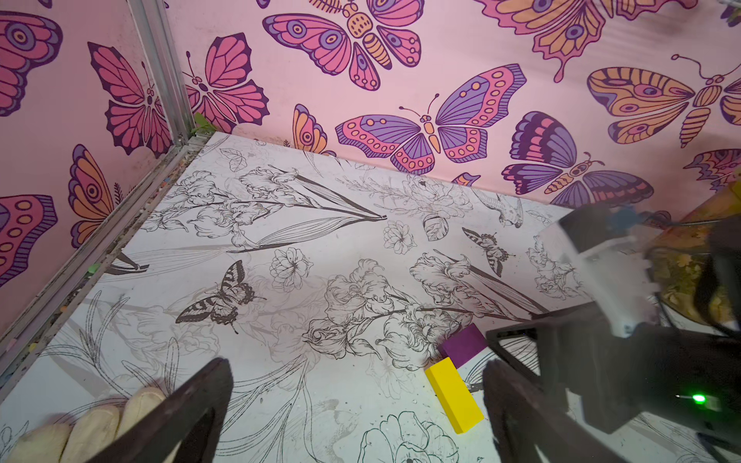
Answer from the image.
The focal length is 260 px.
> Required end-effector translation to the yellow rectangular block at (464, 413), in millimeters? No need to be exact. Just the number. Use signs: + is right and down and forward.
(109, 192, 94)
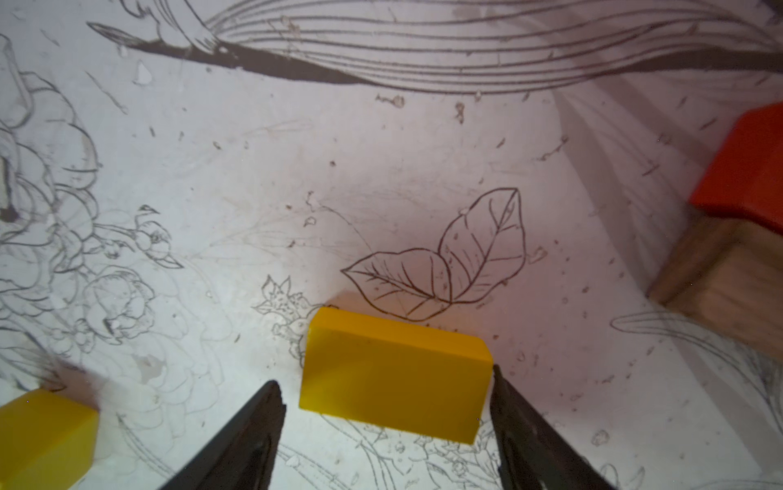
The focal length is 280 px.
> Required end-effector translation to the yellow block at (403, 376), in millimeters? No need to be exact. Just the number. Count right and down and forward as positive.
(6, -11, -1)
